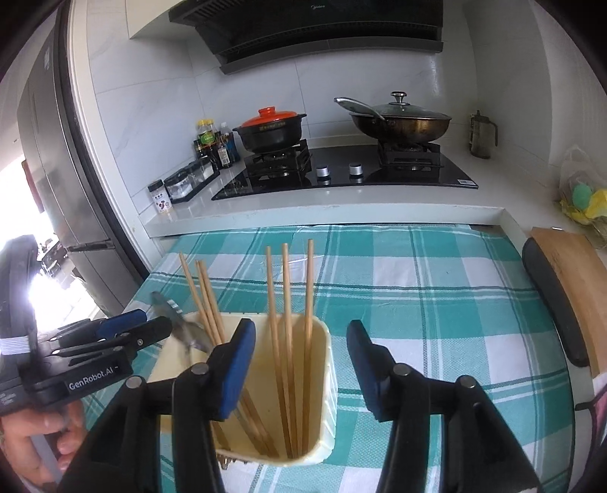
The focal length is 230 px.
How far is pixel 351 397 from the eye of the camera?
0.239m

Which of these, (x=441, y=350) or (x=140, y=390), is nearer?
(x=140, y=390)

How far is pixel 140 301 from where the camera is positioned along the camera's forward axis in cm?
44.3

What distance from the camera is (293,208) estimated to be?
0.505m

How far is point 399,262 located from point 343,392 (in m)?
0.248

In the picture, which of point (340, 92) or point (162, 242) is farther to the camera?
point (340, 92)

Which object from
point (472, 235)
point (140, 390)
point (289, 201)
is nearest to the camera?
point (140, 390)

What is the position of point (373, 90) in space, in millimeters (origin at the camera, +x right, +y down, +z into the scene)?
(297, -688, 714)

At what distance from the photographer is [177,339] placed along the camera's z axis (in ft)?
0.664

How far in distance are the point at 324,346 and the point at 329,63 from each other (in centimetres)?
99.8

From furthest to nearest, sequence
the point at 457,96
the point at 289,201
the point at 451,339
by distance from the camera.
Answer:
the point at 457,96, the point at 289,201, the point at 451,339

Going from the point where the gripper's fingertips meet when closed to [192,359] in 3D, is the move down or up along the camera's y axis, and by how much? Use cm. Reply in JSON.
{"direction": "down", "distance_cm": 6.1}

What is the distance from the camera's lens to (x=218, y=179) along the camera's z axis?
2.711 ft

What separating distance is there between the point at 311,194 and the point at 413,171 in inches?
11.67

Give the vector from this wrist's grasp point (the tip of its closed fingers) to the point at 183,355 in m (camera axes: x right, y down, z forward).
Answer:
(-0.118, 0.057, 0.070)

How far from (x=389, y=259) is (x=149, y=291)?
526 mm

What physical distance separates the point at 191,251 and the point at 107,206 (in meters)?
0.351

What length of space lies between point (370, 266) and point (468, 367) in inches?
9.50

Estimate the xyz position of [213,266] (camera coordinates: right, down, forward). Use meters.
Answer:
(-0.188, 0.010, 0.487)

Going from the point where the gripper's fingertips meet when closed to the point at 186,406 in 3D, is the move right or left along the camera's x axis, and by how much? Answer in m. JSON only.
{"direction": "left", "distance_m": 0.034}

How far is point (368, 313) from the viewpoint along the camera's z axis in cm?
32.7

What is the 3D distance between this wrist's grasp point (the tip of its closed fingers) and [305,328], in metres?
0.067

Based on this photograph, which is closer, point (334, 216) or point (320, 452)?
point (320, 452)

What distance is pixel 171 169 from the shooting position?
2.456ft

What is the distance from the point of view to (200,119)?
0.864 meters

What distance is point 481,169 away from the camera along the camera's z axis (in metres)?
0.543

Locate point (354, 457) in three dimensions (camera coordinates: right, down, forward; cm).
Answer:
(6.0, 21.0, 18.0)
